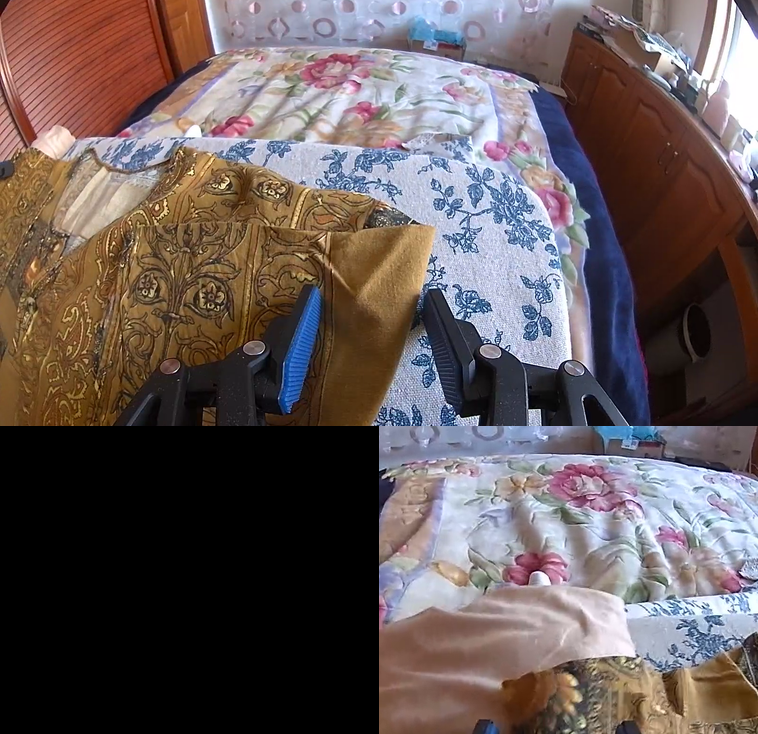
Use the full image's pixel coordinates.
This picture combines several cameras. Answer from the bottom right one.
- is the camera less than 300 mm away from the beige cloth located at (447,672)
Return a boolean.
- True
- How far away from the viewer does the floral quilt located at (591,529) sit? Tell me briefly.
- I'd estimate 812 mm.
- How far does the point at (556,518) lie from the point of view of this shot? Tell me briefly.
- 850 mm from the camera.
- How far from the camera would you say the point at (625,529) is? Tell me briefly.
- 820 mm or so.
- Work out whether the point at (409,607) or the point at (528,455) is the more distant one. Tell me briefly.
- Looks like the point at (528,455).
- So which is further, the point at (701,665) or the point at (496,475)? Tell me briefly.
- My answer is the point at (496,475).
- Let me know whether the point at (496,496) is farther from the camera than 450 mm. Return a boolean.
- True
